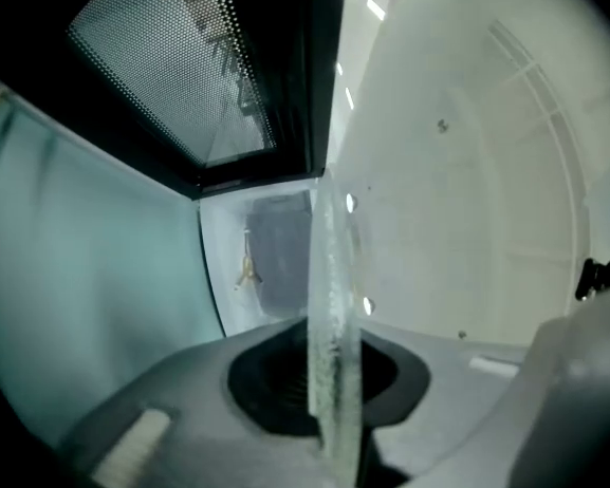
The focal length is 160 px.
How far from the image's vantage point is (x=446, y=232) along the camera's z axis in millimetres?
2266

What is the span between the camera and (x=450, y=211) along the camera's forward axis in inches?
82.57

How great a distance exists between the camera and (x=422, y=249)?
9.760 feet

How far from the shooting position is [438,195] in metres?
2.303

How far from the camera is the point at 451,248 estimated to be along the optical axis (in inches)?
86.16

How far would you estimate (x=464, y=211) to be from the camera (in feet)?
5.972

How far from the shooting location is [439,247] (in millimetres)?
2496

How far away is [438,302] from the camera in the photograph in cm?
256.4

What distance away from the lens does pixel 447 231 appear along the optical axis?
224.3 cm
